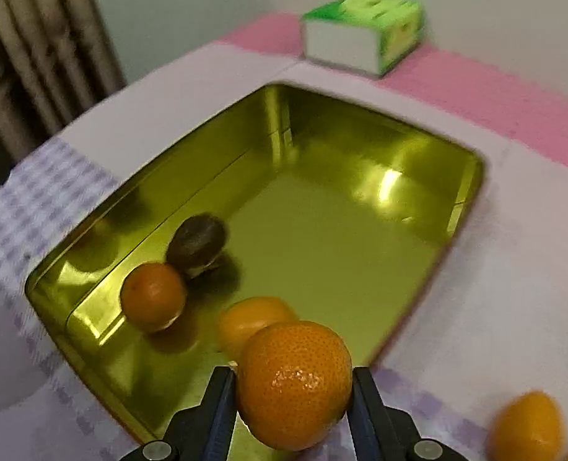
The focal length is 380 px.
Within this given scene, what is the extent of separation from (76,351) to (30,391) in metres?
0.046

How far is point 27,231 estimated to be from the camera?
0.280 metres

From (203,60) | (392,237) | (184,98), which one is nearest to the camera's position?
(392,237)

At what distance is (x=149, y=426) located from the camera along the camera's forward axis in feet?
0.555

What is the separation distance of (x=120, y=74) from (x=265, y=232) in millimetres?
1056

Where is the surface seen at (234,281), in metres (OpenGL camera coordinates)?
(-0.029, -0.030, -0.222)

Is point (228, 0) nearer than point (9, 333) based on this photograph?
No

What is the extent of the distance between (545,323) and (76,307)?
0.963ft

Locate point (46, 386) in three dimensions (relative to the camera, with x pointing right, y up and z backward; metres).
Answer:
(-0.148, -0.091, -0.187)

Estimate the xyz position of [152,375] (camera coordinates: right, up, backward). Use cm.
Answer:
(-7.2, -7.7, -18.7)

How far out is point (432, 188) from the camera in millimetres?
253

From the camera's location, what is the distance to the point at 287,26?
497 mm

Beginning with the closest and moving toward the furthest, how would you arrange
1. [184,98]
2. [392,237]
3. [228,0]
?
[392,237] < [184,98] < [228,0]

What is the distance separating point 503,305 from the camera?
0.638ft

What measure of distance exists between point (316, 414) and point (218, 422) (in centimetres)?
2.7

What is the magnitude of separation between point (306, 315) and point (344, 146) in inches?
5.58

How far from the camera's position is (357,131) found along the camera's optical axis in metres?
0.267

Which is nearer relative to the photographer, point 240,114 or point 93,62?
point 240,114

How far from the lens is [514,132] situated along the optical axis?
30.3 cm

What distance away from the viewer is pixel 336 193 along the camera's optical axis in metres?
0.261

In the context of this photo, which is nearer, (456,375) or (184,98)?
(456,375)

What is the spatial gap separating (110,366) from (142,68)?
0.964 m

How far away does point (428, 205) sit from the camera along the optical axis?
0.247 m
